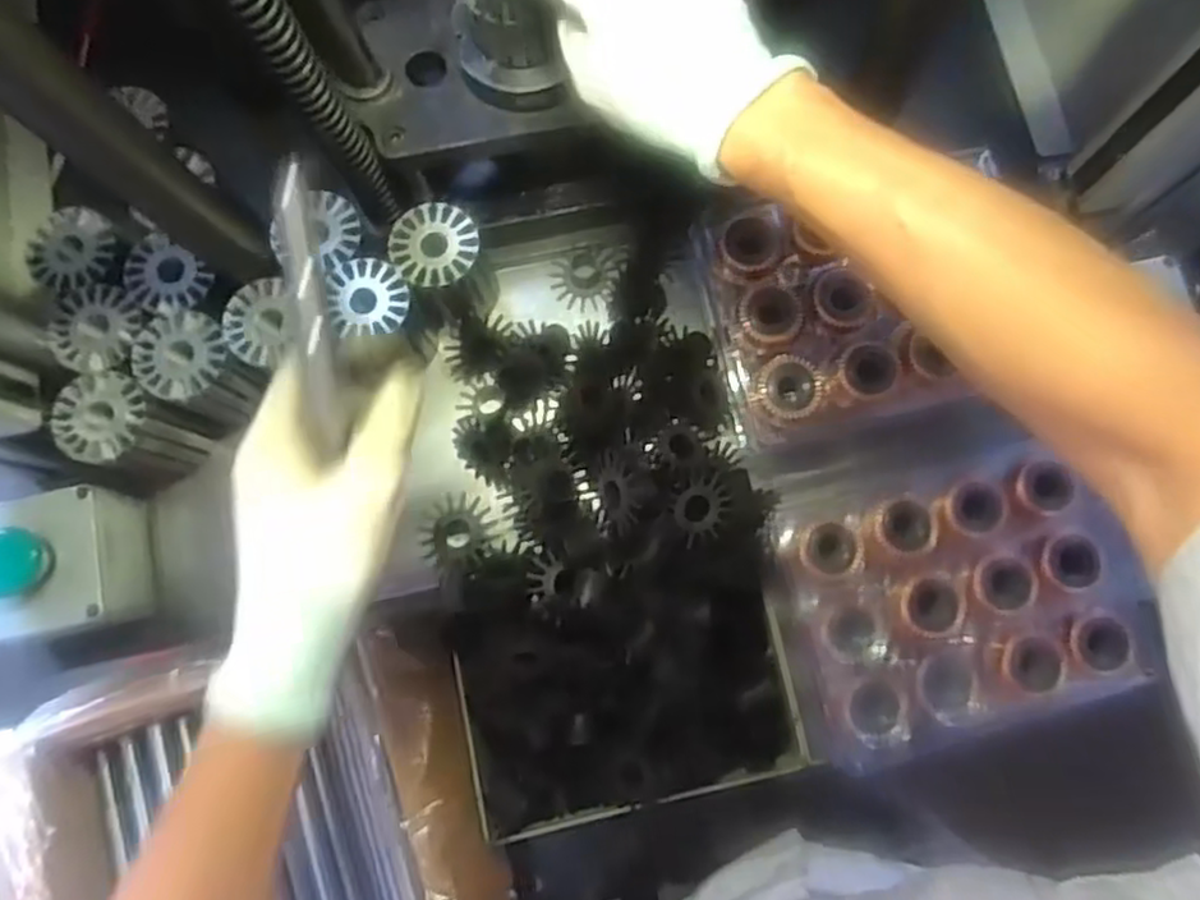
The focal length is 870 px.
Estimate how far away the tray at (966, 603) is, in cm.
52.6
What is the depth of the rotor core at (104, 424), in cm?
50.5
